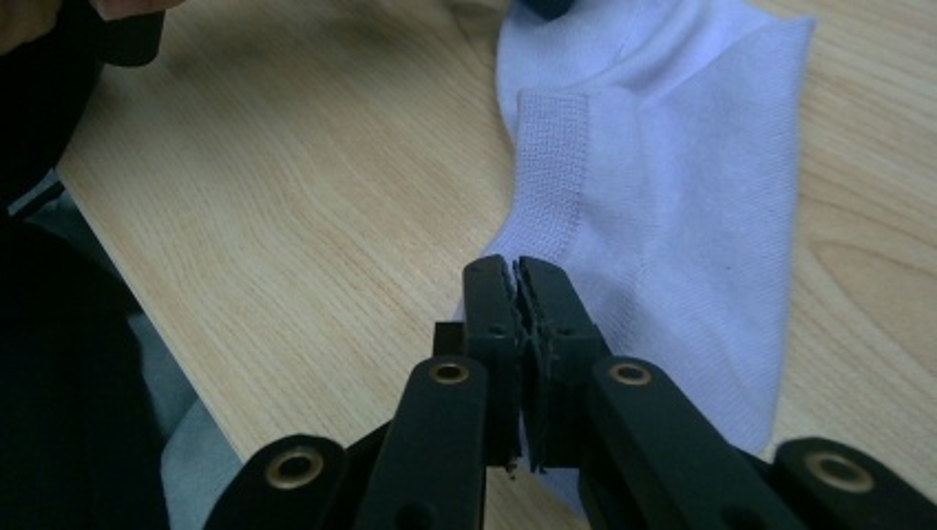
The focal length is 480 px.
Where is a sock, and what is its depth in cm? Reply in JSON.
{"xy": [648, 87], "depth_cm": 12.8}
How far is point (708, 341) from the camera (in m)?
0.090
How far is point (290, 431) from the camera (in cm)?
11.4
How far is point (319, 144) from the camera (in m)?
0.144
